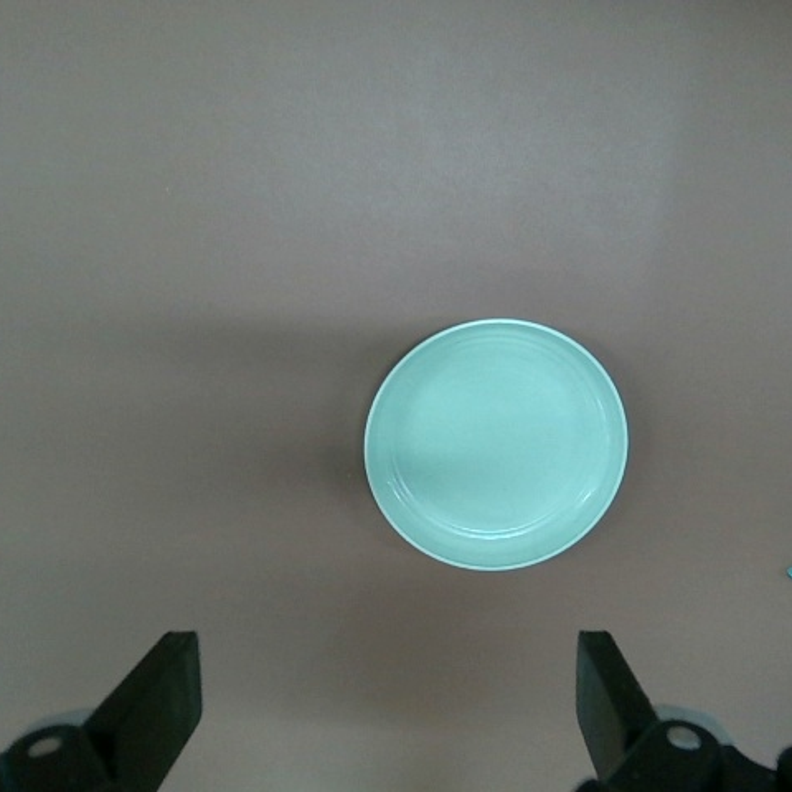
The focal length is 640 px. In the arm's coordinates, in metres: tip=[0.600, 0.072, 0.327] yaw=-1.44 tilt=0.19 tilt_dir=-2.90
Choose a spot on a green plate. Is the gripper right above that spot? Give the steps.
Green plate: pixel (497, 438)
Going straight down, the gripper lands at: (406, 371)
Offset right in the image ≈ 0.068 m
Offset up in the image ≈ -0.058 m
Image right, in the arm's axes = (cos(yaw), sin(yaw)) = (cos(-1.44), sin(-1.44)) = (0.130, -0.991)
Image up, in the arm's axes = (-sin(yaw), cos(yaw)) = (0.991, 0.130)
Move = offset right * image right + offset up * image up = 0.068 * (0.130, -0.991) + (-0.058) * (0.991, 0.130) = (-0.049, -0.075) m
Goal = tip + move = (0.600, 0.072) + (-0.049, -0.075) = (0.551, -0.003) m
Length of the move = sqrt((-0.049)^2 + (-0.075)^2) = 0.090 m
Lined up (within 0.02 m)? 0.090 >= 0.02, so no
